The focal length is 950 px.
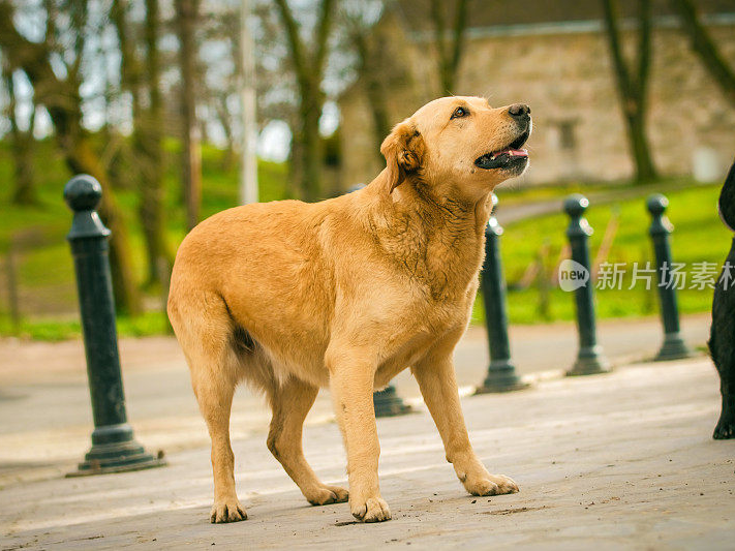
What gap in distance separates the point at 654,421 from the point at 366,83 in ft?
90.3

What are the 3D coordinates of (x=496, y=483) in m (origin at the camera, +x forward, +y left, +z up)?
(4.37, -0.59, -0.95)

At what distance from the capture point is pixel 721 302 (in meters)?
5.14

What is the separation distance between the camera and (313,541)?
3.61 metres

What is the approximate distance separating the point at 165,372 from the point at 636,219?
19.2 metres

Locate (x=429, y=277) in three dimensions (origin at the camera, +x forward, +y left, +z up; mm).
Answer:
(4209, -274, -9)

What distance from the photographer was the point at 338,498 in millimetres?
4821

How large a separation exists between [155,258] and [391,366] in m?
23.8

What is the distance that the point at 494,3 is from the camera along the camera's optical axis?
120 ft

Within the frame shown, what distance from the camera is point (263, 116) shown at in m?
35.8

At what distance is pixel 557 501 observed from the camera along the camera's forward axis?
3860 mm

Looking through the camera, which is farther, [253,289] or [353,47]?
[353,47]

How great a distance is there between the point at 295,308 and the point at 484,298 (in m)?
4.76

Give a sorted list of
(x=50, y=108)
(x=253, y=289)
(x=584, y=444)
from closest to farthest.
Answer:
1. (x=253, y=289)
2. (x=584, y=444)
3. (x=50, y=108)

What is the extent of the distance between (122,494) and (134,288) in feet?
53.3

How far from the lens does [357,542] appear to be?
11.4 ft

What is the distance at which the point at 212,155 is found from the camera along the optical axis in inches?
2250

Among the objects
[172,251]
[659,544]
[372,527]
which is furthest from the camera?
[172,251]

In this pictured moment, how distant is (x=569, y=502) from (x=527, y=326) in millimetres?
13700

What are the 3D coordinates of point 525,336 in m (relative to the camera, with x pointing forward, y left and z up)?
(15.60, -2.59, -1.00)

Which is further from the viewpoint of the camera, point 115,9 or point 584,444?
point 115,9

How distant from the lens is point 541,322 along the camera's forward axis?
1771cm

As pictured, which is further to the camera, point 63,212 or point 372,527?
point 63,212
